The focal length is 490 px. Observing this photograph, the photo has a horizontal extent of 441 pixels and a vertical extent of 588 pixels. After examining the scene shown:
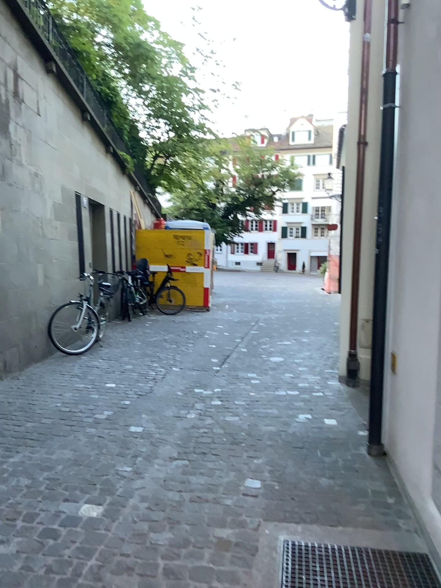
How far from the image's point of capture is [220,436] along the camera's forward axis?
143 inches

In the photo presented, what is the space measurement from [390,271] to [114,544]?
220 centimetres

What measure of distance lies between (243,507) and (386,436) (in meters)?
1.18

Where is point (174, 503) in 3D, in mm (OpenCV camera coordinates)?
(-241, 1151, 2615)

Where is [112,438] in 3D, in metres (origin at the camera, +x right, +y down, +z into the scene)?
(-0.77, 1.08, 3.50)

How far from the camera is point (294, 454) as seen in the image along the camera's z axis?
329 cm

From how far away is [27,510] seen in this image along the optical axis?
2.49 m

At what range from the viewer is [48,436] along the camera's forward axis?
3490mm

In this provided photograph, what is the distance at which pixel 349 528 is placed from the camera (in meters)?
2.39

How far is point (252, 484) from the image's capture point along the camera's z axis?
9.36 ft

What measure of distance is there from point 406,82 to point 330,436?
8.01ft

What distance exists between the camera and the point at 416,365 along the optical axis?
256cm

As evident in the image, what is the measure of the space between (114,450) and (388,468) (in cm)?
177

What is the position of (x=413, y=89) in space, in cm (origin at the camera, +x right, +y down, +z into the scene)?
(108, -110, 271)

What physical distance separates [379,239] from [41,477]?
2554mm

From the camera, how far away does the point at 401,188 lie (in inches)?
117

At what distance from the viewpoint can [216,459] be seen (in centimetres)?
321
